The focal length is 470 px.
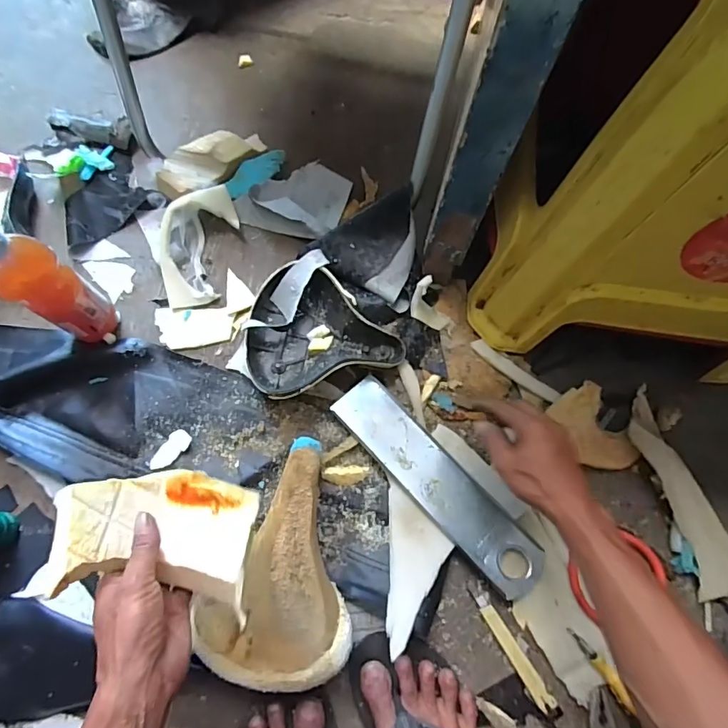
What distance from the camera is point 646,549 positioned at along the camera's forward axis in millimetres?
588

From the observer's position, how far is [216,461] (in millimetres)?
592

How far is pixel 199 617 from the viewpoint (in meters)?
0.482

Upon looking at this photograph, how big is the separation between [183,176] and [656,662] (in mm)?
743

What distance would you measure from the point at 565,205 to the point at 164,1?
2.482 feet

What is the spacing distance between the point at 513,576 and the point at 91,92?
98.3 centimetres

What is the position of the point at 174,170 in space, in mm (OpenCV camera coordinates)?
(-278, -282, 657)

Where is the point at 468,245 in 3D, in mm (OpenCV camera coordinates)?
(126, -149, 598)

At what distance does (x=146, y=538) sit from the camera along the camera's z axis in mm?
391

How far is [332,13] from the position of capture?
0.855 metres

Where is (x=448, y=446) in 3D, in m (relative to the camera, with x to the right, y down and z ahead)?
(0.105, 0.105, 0.613)

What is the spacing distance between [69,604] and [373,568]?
0.355 m

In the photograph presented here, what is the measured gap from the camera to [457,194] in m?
0.516

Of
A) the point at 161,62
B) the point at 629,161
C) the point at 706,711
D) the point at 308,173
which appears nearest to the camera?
the point at 706,711

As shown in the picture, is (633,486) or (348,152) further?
(348,152)

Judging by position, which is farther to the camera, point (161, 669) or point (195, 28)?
point (195, 28)

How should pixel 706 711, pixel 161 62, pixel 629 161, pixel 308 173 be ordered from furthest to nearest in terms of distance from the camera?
1. pixel 161 62
2. pixel 308 173
3. pixel 629 161
4. pixel 706 711

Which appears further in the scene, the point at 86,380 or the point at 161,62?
the point at 161,62

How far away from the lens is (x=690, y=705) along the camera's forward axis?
13.47 inches

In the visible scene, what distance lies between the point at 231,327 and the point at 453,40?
425mm

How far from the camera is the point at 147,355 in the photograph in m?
0.618

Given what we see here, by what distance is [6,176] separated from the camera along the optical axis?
67.4cm

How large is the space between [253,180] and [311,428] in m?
0.382
